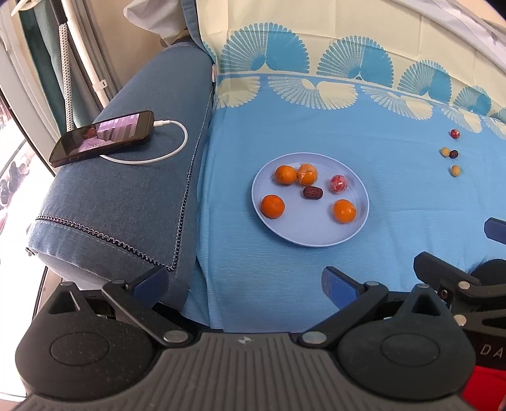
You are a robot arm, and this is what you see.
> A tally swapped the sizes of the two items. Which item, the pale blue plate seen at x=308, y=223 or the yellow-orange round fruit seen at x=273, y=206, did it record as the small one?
the pale blue plate
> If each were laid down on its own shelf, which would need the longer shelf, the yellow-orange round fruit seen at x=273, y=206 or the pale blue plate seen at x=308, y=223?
the pale blue plate
